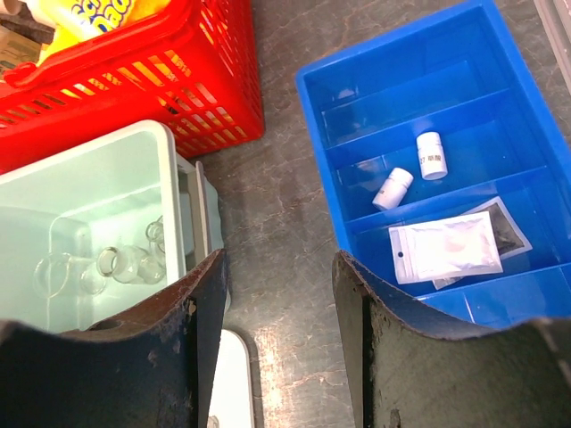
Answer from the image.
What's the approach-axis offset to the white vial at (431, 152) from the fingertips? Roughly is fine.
approximately 20 cm
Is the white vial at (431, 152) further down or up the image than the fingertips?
up
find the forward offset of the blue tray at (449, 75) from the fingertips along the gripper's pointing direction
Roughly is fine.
approximately 29 cm
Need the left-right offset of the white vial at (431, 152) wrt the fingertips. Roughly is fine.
16 cm right
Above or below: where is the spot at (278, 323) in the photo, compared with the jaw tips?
below
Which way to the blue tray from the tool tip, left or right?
right
